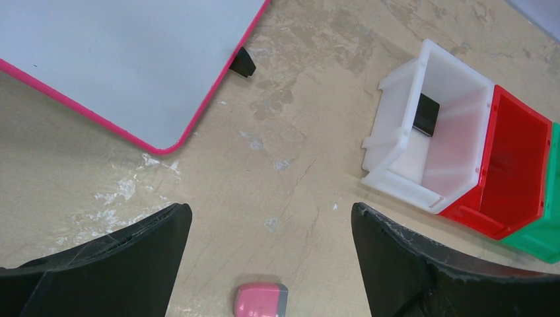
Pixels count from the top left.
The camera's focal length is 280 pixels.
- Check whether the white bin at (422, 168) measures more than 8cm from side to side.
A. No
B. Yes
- B. Yes
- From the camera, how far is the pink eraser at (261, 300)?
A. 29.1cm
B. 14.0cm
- A. 29.1cm
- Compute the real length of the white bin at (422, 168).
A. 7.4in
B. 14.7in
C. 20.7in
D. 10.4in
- A. 7.4in
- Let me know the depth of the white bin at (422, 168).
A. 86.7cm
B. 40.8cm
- B. 40.8cm
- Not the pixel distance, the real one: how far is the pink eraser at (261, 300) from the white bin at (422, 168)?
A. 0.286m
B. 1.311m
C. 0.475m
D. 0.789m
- A. 0.286m
